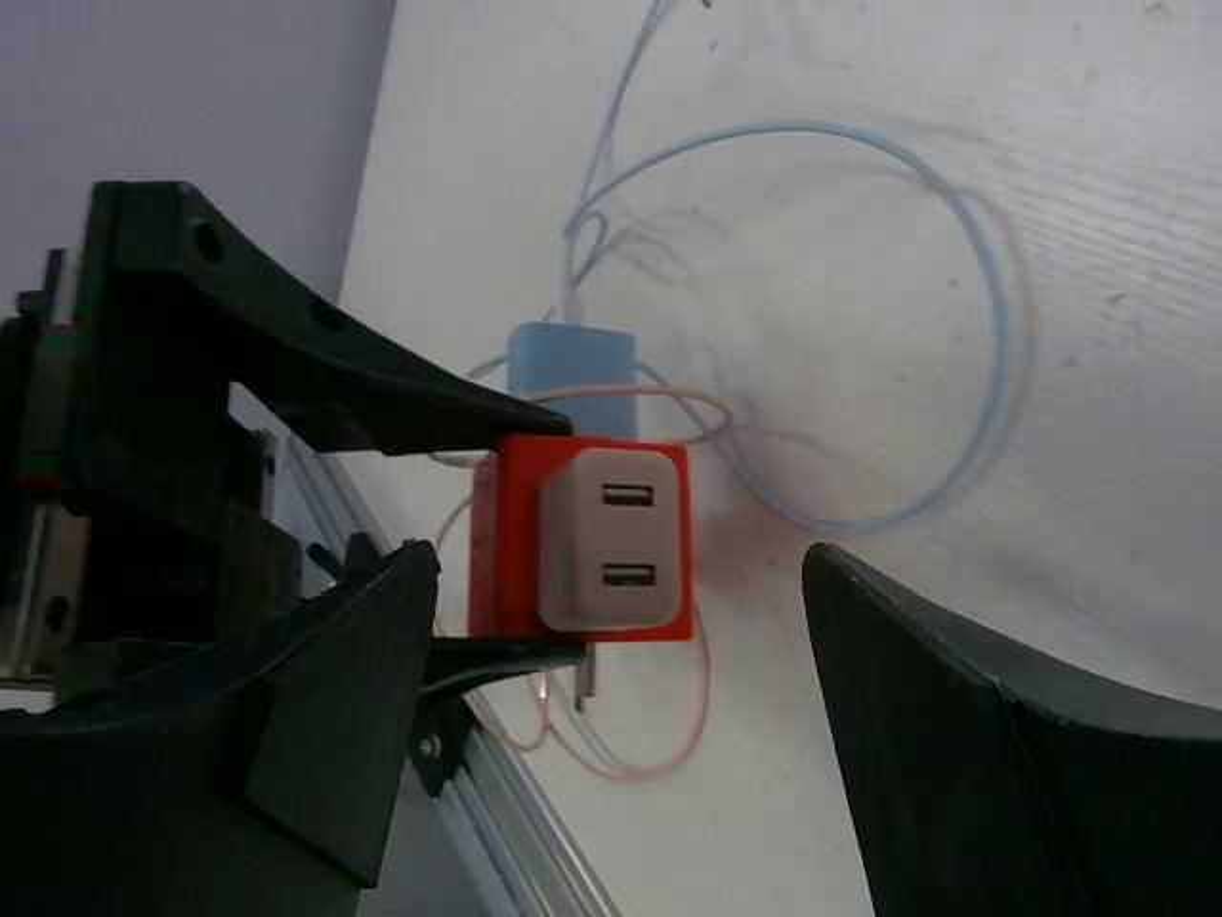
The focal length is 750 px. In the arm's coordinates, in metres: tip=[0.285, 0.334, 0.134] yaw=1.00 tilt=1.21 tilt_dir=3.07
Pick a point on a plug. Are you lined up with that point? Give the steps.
Plug: at (611, 545)
Spot straight below the gripper: (934, 551)
Error right in the picture ≈ -0.016 m
Error up in the picture ≈ 0.003 m
Picture right, in the arm's axes = (cos(yaw), sin(yaw)) = (cos(1.00), sin(1.00)) = (0.540, 0.841)
Picture up, in the arm's axes = (-sin(yaw), cos(yaw)) = (-0.841, 0.540)
Move = error right × picture right + error up × picture up = -0.016 × (0.540, 0.841) + 0.003 × (-0.841, 0.540) = (-0.011, -0.012) m
Target = tip + move = (0.285, 0.334) + (-0.011, -0.012) = (0.274, 0.322) m
Length of the move = √((-0.011)² + (-0.012)²) = 0.016 m
Lined up (within 0.02 m)? 0.016 < 0.02, so yes
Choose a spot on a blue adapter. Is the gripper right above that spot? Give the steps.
Blue adapter: at (573, 373)
Spot straight below the gripper: (934, 551)
Error right in the picture ≈ -0.079 m
Error up in the picture ≈ 0.056 m
Picture right, in the arm's axes = (cos(yaw), sin(yaw)) = (cos(1.00), sin(1.00)) = (0.540, 0.841)
Picture up, in the arm's axes = (-sin(yaw), cos(yaw)) = (-0.841, 0.540)
Move = error right × picture right + error up × picture up = -0.079 × (0.540, 0.841) + 0.056 × (-0.841, 0.540) = (-0.090, -0.036) m
Target = tip + move = (0.285, 0.334) + (-0.090, -0.036) = (0.195, 0.298) m
Length of the move = √((-0.090)² + (-0.036)²) = 0.097 m
Lined up (within 0.02 m)? 0.097 ≥ 0.02, so no
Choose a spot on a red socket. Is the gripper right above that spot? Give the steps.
Red socket: at (501, 554)
Spot straight below the gripper: (934, 551)
Error right in the picture ≈ -0.062 m
Error up in the picture ≈ 0.000 m
Picture right, in the arm's axes = (cos(yaw), sin(yaw)) = (cos(1.00), sin(1.00)) = (0.540, 0.841)
Picture up, in the arm's axes = (-sin(yaw), cos(yaw)) = (-0.841, 0.540)
Move = error right × picture right + error up × picture up = -0.062 × (0.540, 0.841) + 0.000 × (-0.841, 0.540) = (-0.033, -0.052) m
Target = tip + move = (0.285, 0.334) + (-0.033, -0.052) = (0.252, 0.282) m
Length of the move = √((-0.033)² + (-0.052)²) = 0.062 m
Lined up (within 0.02 m)? 0.062 ≥ 0.02, so no
